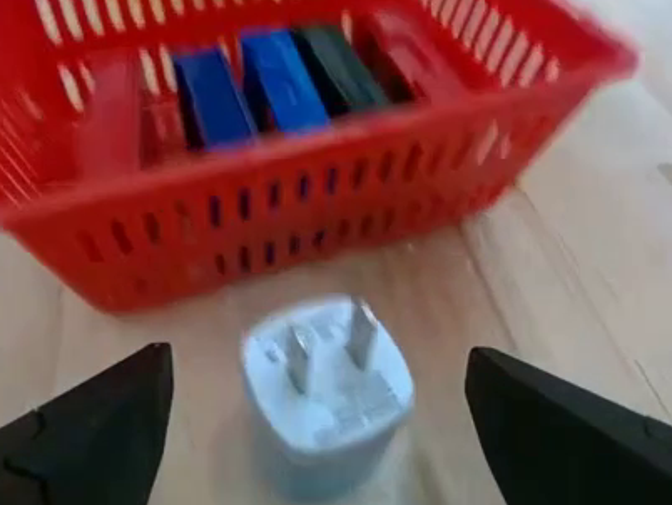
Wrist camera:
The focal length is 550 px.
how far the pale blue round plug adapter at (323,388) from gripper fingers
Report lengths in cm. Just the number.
0.8
